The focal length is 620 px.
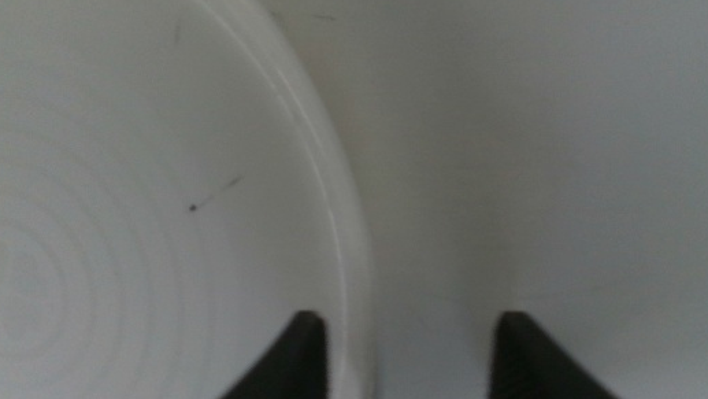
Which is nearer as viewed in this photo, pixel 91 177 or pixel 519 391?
pixel 519 391

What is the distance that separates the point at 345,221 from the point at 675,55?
2.67 inches

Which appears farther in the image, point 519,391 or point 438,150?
point 438,150

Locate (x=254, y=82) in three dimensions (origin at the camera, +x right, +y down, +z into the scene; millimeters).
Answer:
(-20, -24, 127)

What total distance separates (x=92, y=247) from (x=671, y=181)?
0.401 feet

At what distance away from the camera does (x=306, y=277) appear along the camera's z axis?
131mm

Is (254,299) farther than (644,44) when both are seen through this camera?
Yes

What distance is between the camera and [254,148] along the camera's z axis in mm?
130

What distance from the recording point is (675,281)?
11.2cm

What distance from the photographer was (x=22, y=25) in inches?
5.51

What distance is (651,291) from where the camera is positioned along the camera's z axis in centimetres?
11.3

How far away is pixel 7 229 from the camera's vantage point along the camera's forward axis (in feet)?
0.488

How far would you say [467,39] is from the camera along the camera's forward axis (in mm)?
116

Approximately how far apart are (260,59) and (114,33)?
0.108ft

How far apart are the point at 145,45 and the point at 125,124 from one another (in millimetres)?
18

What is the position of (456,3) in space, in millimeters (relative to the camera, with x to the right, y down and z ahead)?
(19, -37, 116)

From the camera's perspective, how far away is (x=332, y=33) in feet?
0.403
